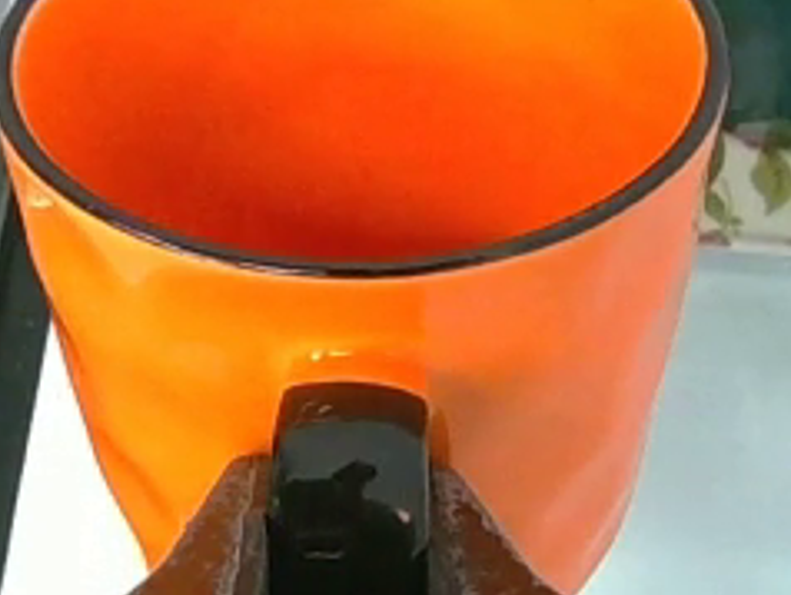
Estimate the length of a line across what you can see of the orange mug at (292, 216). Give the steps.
Physical size ≈ 7.6 cm
Endpoints: (18, 197), (691, 245)
Size in the image = √((691 − 18)² + (245 − 197)²) = 675 px
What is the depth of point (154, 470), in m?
0.155
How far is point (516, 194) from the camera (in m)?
0.204
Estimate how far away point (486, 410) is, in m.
0.141
